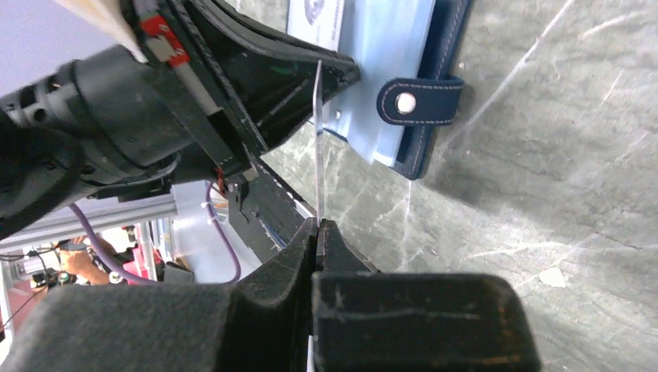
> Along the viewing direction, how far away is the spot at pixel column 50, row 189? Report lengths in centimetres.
Around 15.1 cm.
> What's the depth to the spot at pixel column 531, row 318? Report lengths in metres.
I'd estimate 0.161 m.
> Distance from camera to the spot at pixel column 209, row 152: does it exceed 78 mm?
yep
